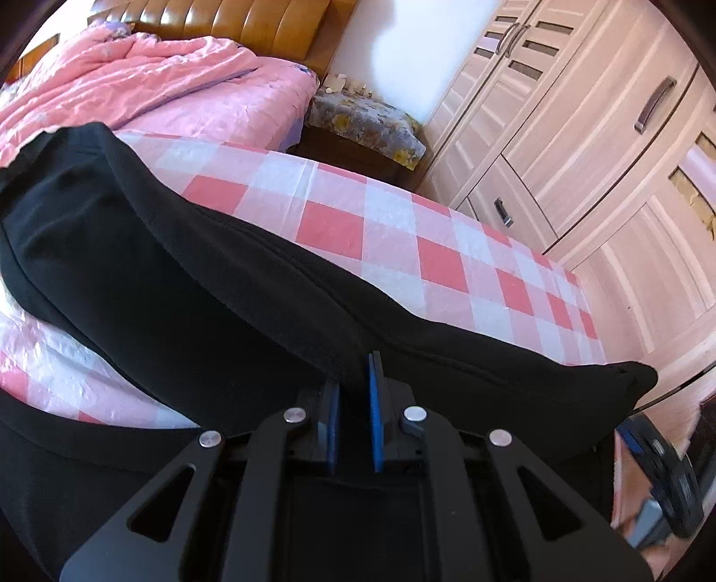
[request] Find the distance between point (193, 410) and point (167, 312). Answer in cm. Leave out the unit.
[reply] 5.8
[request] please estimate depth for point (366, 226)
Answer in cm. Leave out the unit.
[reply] 25.2
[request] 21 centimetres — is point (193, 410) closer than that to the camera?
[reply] Yes
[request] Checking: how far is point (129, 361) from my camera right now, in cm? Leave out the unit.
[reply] 11.2
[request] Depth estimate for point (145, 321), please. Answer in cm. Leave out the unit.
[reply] 12.4
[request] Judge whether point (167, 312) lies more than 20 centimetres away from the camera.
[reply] No
